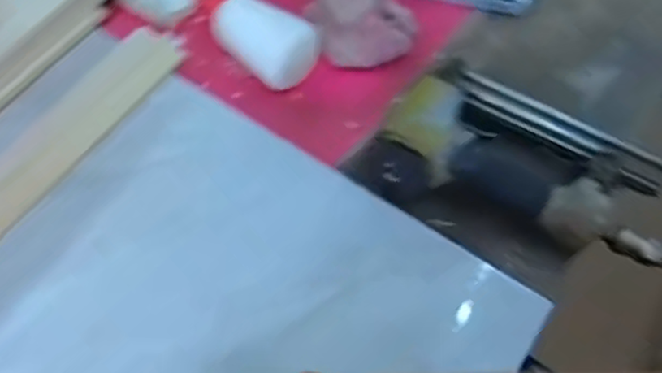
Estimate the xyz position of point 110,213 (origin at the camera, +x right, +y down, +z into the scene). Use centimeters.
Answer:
(-19.6, 2.4, 54.0)

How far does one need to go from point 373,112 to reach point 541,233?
0.623ft

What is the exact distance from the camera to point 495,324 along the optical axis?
20.35 inches

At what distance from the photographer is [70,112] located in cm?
54.2

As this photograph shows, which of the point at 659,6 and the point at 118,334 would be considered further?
the point at 659,6

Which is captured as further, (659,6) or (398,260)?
(659,6)

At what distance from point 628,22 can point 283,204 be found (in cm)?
44.7

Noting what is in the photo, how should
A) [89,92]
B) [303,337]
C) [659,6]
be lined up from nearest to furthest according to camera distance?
[303,337], [89,92], [659,6]

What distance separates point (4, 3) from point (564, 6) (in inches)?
22.92

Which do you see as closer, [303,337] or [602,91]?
[303,337]

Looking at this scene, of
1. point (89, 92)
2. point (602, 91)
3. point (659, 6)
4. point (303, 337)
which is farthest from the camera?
point (659, 6)

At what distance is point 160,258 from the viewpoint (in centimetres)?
53.3

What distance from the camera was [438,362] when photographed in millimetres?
499

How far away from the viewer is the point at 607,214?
1.776 feet

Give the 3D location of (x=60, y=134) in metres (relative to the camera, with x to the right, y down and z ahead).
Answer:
(-0.241, -0.046, 0.540)

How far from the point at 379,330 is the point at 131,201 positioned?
0.240 m

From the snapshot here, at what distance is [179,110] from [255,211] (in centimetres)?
11.6

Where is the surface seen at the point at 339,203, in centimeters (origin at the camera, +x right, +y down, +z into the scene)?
(0.5, 1.6, 55.0)

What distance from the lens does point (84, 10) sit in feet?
1.835

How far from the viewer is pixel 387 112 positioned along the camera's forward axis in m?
0.625

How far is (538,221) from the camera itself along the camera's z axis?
1.824 ft

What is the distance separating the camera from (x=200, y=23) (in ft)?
2.169

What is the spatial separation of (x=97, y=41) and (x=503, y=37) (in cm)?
41.5
